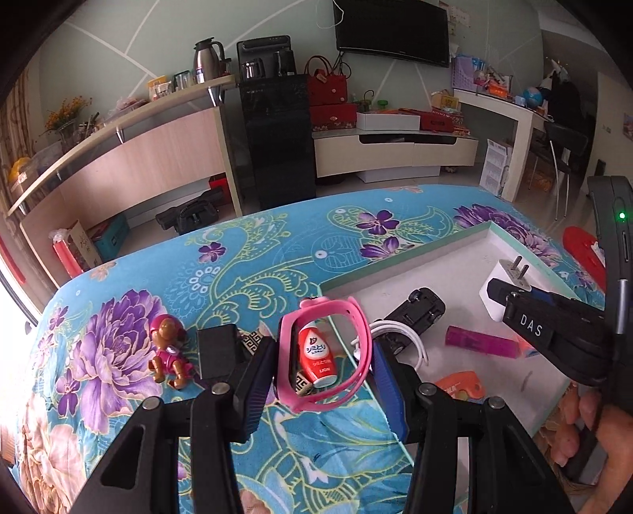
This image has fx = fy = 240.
How far away from the viewer does the black adapter at pixel (218, 352) sit in millimeters? Digits only.
Answer: 195
does the pink toy pup at pixel (168, 348) sit closer to the lens than the pink wristband at pixel (358, 316) does
Answer: no
So which is further, the shallow white box at pixel (404, 265) or the magenta stick at pixel (481, 342)?
Answer: shallow white box
